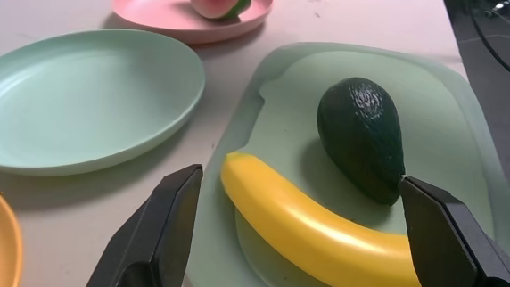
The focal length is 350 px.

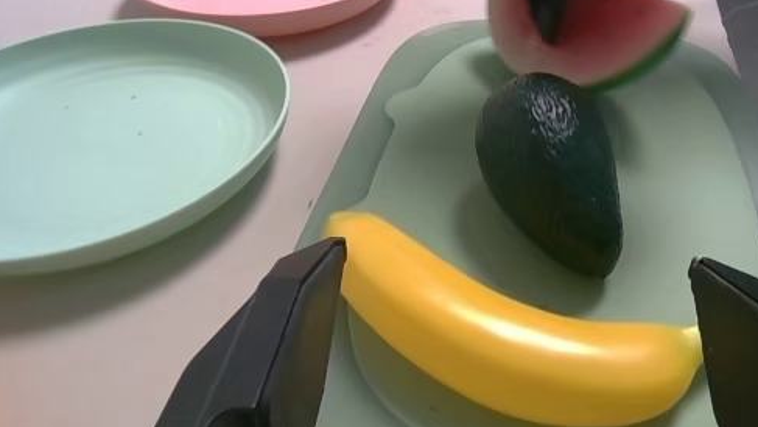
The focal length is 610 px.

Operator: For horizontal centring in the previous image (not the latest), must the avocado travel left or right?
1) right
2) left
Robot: 2) left
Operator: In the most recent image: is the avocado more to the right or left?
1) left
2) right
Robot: 2) right
